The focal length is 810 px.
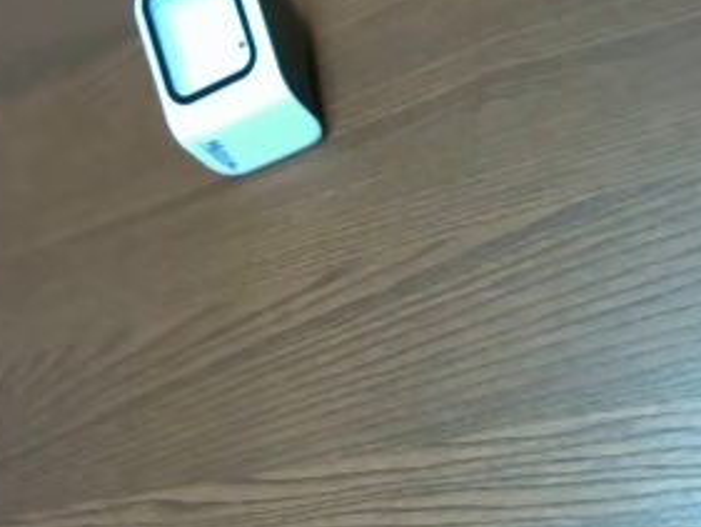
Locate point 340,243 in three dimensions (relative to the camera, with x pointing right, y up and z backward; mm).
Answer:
(-4, 12, -533)

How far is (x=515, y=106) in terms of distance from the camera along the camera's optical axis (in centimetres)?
49.1

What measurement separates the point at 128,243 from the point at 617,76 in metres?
0.38

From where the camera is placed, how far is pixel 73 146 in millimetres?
709

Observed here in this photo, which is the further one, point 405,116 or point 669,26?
point 405,116

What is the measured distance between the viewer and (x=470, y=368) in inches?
18.02

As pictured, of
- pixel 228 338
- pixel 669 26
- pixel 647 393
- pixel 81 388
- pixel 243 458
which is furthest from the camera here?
pixel 81 388

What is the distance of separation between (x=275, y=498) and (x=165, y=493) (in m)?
0.09

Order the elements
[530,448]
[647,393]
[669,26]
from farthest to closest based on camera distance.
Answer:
[669,26], [530,448], [647,393]

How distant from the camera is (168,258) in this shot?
613mm

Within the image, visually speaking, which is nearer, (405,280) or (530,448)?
(530,448)

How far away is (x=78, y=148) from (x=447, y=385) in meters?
0.40

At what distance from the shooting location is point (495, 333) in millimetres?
455

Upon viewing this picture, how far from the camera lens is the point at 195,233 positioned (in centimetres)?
60.5

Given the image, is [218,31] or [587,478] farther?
[218,31]

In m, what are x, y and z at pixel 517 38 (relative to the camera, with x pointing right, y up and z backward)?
(0.105, 0.140, -0.504)

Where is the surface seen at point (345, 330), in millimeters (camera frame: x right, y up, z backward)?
(-1, -42, -512)

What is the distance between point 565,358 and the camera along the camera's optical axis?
0.43m

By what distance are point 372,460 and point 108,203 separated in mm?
319

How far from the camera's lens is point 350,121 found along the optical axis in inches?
21.97

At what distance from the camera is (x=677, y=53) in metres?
0.44

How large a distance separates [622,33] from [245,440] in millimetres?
342

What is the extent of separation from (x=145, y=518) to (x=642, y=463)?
33.4 centimetres
